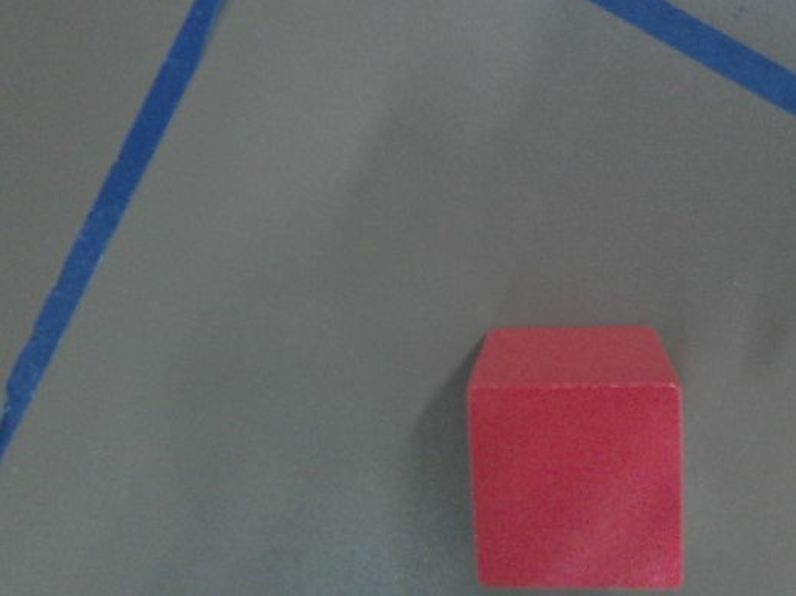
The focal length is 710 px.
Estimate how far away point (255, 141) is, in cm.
21.4
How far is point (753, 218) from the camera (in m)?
0.204
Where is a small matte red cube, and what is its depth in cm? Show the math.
Pixel: (574, 408)
Edge pixels: (471, 457), (681, 457)
Size in pixels = 681 − 471 = 210 px
Physical size ≈ 4.8 cm
Distance from the camera = focal length × physical size ÷ size in pixels = 710 × 4.8 ÷ 210 = 16.2 cm
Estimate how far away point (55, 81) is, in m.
0.217
